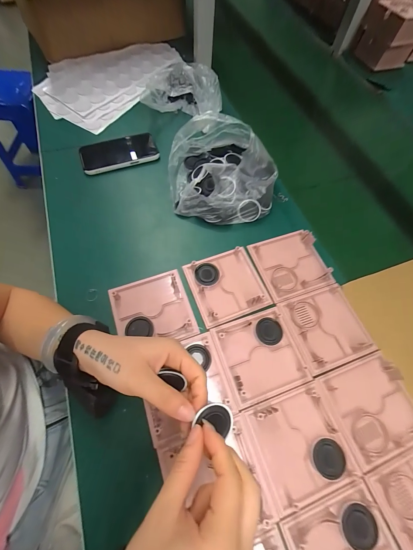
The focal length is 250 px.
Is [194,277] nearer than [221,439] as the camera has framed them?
No

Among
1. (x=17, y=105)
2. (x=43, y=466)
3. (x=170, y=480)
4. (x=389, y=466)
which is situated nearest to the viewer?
(x=170, y=480)

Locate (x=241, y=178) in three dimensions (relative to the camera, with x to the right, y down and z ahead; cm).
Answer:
(6.4, -17.5, 45.0)

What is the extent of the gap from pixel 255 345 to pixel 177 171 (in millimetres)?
361

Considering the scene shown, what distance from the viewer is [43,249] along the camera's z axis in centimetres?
161.5

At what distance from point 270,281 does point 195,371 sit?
0.21 metres

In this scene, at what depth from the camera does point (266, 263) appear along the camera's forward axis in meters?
0.40

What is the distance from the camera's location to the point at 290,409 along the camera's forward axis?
31.3 centimetres

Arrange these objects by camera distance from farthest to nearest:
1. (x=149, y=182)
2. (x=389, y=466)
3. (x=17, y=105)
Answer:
(x=17, y=105) → (x=149, y=182) → (x=389, y=466)

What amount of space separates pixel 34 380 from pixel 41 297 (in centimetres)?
12.7

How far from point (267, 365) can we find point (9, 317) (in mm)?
342

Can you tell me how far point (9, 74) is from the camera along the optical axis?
1.11 metres

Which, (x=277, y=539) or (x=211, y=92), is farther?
(x=211, y=92)

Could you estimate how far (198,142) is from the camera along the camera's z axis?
1.569 ft

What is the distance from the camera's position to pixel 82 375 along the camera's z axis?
262 millimetres

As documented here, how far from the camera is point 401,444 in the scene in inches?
11.75

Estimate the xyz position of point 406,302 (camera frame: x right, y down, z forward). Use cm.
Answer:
(35.0, 4.9, 43.4)

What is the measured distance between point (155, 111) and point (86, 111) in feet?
0.51

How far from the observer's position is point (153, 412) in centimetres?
29.2

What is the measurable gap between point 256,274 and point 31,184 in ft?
5.36

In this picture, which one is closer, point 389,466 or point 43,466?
point 389,466

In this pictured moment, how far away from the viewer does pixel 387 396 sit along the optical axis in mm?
323

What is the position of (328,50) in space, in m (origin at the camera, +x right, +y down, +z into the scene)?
(0.378, -0.697, 0.766)
